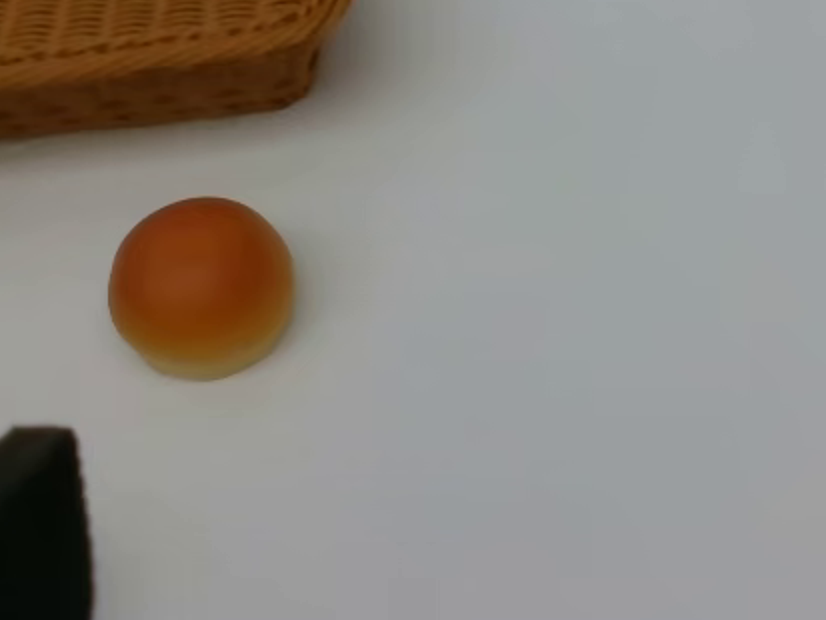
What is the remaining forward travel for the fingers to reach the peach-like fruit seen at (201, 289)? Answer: 10.9 inches
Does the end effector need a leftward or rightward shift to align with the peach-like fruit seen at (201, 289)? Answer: left
